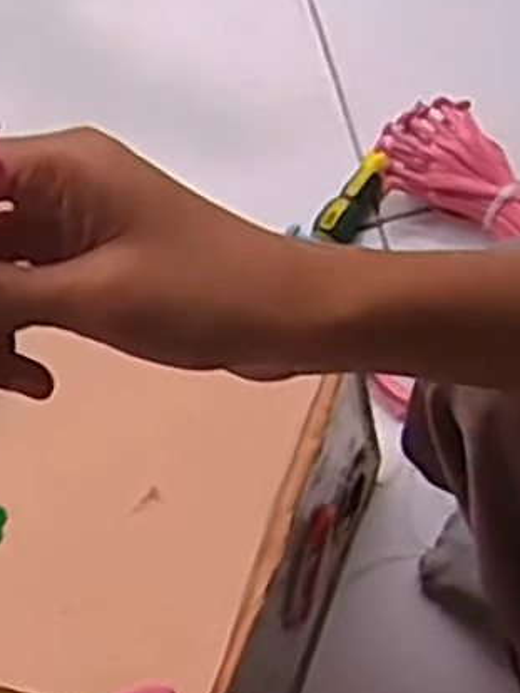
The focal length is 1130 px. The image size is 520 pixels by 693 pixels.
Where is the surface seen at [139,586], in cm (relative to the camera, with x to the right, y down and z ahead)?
(-5.3, 10.9, 52.5)

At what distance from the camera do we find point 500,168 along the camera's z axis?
0.828 m

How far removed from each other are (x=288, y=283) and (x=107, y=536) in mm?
275

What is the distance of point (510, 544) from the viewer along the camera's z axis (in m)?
0.435

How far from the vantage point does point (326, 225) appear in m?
0.851

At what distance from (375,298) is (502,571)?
0.189m

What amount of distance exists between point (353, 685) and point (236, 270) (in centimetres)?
48.5

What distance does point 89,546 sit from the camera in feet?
1.772

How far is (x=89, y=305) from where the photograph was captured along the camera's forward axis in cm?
28.9

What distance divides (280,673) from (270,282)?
0.419 m

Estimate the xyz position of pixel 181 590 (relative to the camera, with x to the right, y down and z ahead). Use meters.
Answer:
(-0.034, 0.110, 0.520)

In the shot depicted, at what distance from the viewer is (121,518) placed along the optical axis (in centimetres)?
54.2

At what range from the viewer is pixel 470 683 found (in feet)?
2.315

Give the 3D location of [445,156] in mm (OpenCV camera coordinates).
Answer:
(139, -142, 831)

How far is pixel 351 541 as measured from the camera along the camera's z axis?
2.508 feet

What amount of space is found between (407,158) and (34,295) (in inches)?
22.88

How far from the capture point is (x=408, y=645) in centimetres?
71.6
